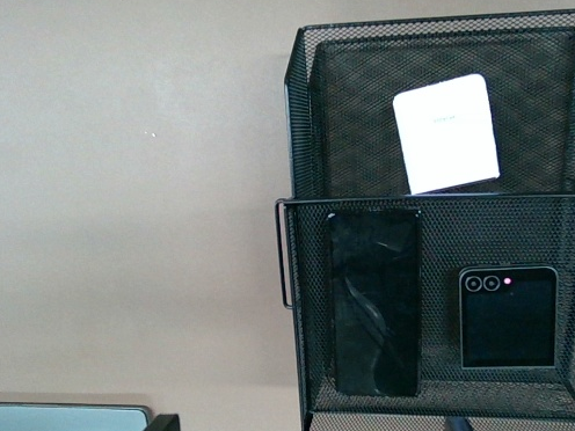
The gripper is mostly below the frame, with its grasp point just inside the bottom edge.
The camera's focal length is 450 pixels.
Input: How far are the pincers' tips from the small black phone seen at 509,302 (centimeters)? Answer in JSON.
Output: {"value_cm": 22.1}
